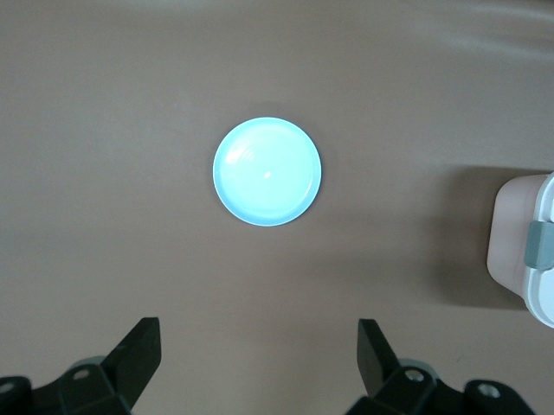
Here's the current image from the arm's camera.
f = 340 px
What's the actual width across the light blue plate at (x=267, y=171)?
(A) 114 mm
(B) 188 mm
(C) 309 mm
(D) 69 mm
(B)
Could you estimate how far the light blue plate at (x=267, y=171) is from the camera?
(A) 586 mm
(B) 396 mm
(A)
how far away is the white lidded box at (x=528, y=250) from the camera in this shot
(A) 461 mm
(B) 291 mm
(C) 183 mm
(A)
